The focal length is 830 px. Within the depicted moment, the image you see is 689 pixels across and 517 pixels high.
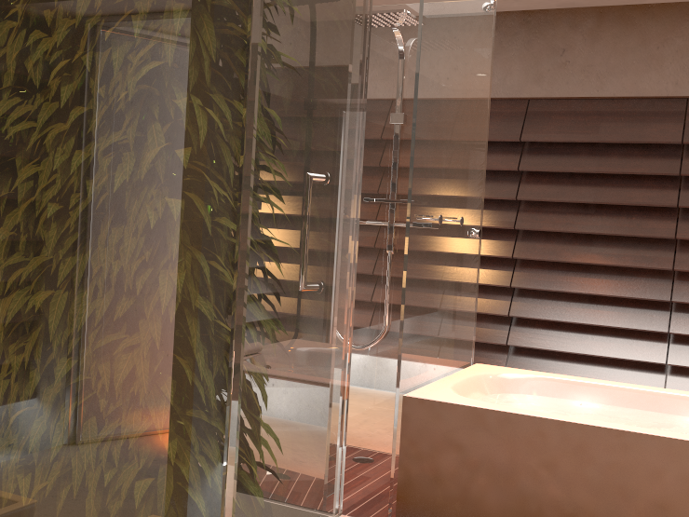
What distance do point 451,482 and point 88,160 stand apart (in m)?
2.11

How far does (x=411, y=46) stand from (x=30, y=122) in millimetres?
2882

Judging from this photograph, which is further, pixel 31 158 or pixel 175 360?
pixel 31 158

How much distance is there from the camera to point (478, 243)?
3.81 meters

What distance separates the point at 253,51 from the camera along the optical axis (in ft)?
3.77

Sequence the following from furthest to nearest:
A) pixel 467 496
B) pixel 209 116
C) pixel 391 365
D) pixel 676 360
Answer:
pixel 676 360, pixel 391 365, pixel 467 496, pixel 209 116

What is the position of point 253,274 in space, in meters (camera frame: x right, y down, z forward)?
(-0.13, 0.02, 1.18)

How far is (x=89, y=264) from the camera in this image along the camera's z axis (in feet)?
4.24

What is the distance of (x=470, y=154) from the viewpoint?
142 inches

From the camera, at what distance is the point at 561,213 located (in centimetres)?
523

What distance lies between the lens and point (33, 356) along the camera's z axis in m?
1.35

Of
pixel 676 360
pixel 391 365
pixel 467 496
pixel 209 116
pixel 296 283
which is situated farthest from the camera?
pixel 676 360

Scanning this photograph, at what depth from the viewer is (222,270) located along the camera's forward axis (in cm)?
118

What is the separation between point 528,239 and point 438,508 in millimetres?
2676

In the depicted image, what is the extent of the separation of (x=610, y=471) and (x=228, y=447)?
1.93 m

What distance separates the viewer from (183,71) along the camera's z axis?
3.95 feet

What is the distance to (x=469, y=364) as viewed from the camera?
383 cm

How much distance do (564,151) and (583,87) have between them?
42cm

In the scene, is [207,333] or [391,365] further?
[391,365]

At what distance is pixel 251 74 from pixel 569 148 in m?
4.38

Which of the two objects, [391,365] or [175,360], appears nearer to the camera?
[175,360]

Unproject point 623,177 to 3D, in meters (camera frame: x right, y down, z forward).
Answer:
(1.74, -0.50, 5.09)

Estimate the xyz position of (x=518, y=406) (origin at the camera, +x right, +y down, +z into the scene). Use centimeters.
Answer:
(71, 61, 337)
